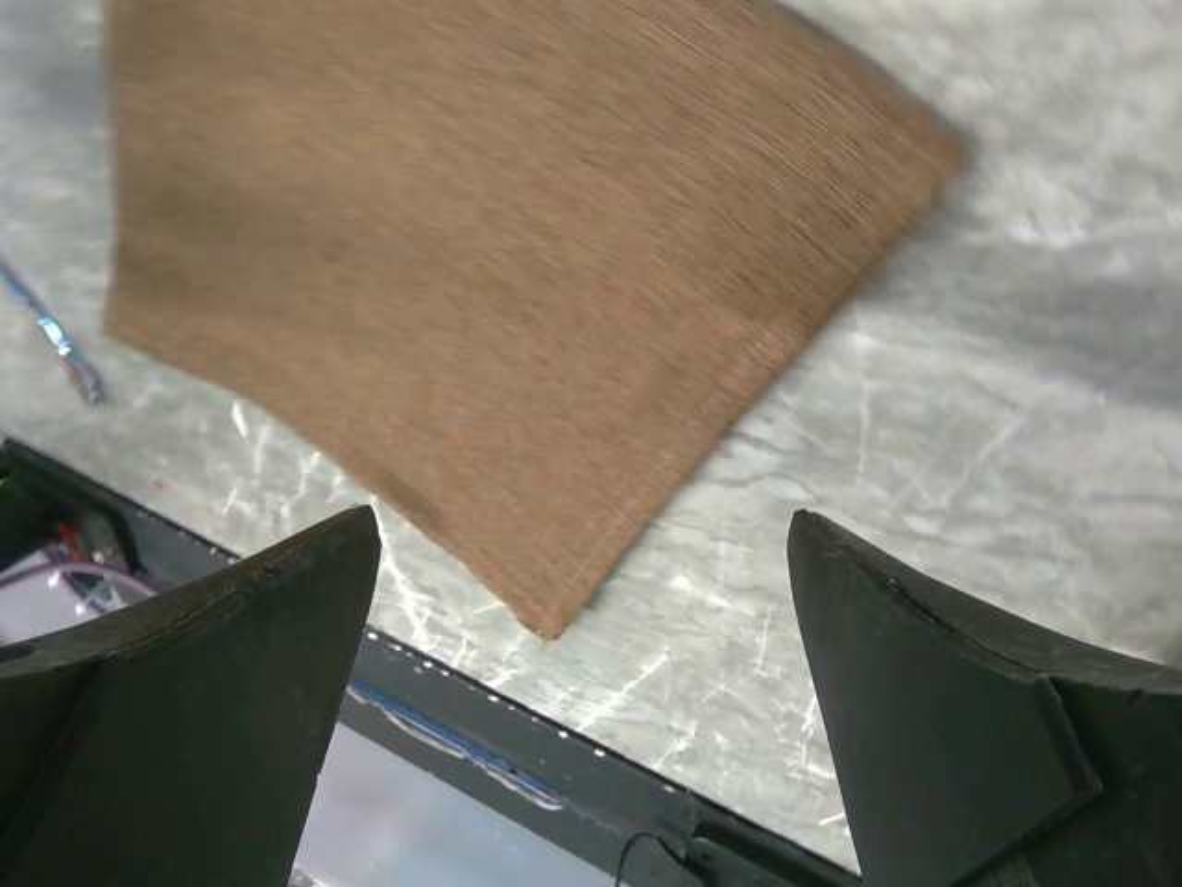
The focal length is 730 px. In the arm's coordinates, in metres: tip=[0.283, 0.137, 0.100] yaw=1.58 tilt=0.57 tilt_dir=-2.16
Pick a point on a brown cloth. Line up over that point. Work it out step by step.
Brown cloth: pixel (506, 244)
Going straight down, the gripper lands at: (724, 365)
Gap right in the image ~ -0.071 m
Gap up in the image ~ 0.027 m
Image right, in the arm's axes = (cos(yaw), sin(yaw)) = (cos(1.58), sin(1.58)) = (-0.009, 1.000)
Image up, in the arm's axes = (-sin(yaw), cos(yaw)) = (-1.000, -0.009)
Move = gap right * image right + gap up * image up = -0.071 * (-0.009, 1.000) + 0.027 * (-1.000, -0.009) = (-0.026, -0.071) m
New position = tip + move = (0.283, 0.137) + (-0.026, -0.071) = (0.257, 0.066) m
Distance to move = sqrt((-0.026)**2 + (-0.071)**2) = 0.076 m
Already lined up (within 0.02 m)? 0.076 >= 0.02, so no
